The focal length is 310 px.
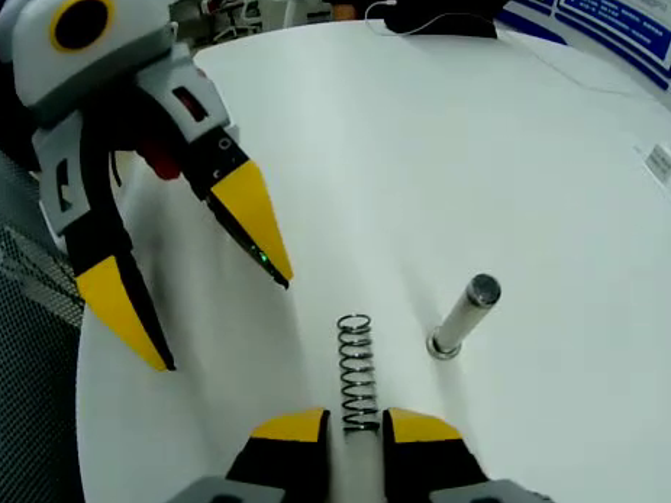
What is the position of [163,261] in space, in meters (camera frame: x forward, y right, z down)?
(0.175, -0.111, 0.005)

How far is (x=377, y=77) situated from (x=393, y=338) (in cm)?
28.5

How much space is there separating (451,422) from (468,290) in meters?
0.07

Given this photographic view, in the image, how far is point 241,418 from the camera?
0.396ft

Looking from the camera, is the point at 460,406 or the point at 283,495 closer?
the point at 283,495

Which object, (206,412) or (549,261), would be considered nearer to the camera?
(206,412)

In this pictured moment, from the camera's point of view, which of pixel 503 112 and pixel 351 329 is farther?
pixel 503 112

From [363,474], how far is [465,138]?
9.58 inches

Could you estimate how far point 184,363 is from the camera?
5.40 inches

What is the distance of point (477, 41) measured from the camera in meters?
0.41

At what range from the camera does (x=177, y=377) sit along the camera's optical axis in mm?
132

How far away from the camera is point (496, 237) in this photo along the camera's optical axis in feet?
0.55

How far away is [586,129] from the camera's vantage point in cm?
24.5

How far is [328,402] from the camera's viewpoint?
0.12 meters

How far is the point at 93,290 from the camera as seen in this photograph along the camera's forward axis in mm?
84

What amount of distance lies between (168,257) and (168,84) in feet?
0.35

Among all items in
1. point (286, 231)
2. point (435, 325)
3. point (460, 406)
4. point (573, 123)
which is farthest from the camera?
point (573, 123)

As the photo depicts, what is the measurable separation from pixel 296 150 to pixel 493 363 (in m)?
0.20

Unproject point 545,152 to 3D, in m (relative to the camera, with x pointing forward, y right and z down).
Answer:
(0.215, 0.183, -0.091)

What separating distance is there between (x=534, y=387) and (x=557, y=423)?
2.4cm

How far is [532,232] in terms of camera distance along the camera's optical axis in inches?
6.57

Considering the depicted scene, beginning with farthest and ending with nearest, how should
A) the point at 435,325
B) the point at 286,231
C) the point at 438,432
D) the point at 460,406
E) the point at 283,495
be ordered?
the point at 286,231 > the point at 435,325 > the point at 460,406 > the point at 438,432 > the point at 283,495

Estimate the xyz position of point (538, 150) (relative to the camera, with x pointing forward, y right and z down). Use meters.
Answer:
(0.217, 0.176, -0.093)
